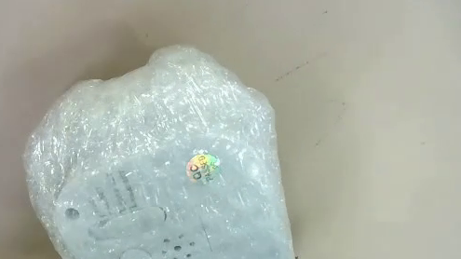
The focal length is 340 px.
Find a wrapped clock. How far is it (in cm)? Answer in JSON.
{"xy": [164, 224], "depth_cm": 9.9}
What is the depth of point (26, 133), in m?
0.14
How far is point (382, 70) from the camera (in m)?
0.14
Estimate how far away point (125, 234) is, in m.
0.10
